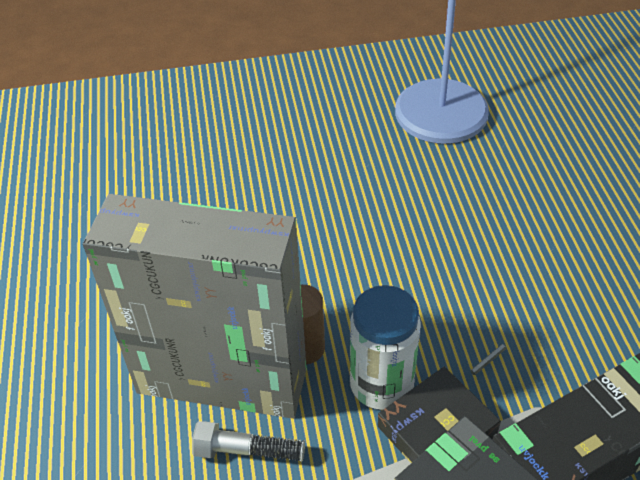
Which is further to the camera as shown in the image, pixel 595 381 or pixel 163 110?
pixel 163 110

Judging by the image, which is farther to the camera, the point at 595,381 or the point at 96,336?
the point at 96,336

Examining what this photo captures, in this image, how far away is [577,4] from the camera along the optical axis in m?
2.556

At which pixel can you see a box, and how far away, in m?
(433, 414), 0.766 m

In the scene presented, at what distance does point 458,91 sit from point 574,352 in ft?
1.346

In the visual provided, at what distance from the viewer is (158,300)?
2.270 ft

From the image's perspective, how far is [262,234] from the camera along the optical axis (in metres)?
0.655

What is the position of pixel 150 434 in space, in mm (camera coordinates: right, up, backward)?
(-162, -186, -791)

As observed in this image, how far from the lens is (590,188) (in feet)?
3.266

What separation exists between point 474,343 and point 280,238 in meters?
0.296

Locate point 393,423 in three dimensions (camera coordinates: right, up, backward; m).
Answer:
(0.068, -0.169, -0.760)

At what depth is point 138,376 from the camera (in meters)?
0.794

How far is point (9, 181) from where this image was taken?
103.0 centimetres

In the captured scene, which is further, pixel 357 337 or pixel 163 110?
pixel 163 110

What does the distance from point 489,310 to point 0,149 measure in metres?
0.653

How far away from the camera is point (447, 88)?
1.102m

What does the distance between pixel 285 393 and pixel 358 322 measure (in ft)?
0.346

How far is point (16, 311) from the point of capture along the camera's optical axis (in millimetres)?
894

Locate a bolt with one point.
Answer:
[242,443]
